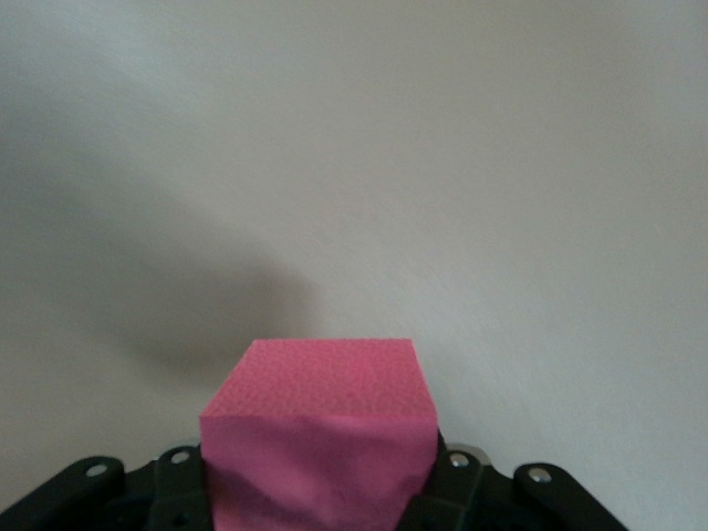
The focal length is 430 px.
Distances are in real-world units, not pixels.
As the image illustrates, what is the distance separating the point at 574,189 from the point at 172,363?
0.828 feet

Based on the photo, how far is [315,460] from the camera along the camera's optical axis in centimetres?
11.1

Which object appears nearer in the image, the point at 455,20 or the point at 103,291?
the point at 103,291

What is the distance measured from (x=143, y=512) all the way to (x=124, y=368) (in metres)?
0.14

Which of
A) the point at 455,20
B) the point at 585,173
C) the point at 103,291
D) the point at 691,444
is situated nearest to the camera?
the point at 103,291

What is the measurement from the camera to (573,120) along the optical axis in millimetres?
256

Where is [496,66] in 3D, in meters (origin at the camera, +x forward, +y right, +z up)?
(0.243, 0.079, 0.116)

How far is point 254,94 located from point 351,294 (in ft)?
0.38

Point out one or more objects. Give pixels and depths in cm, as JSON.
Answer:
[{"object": "crimson cube", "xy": [319, 444], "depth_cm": 11.1}]

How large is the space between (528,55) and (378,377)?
21.3 cm

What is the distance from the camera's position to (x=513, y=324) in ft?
0.86

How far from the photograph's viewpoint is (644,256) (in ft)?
0.90

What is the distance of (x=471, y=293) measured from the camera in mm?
254

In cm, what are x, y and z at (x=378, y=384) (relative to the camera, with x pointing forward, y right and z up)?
(13.1, 0.7, -3.5)

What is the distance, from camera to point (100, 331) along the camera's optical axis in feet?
0.71

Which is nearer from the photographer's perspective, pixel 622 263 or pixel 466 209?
pixel 466 209

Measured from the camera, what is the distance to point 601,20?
0.25 metres

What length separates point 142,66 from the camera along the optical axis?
20.8 cm
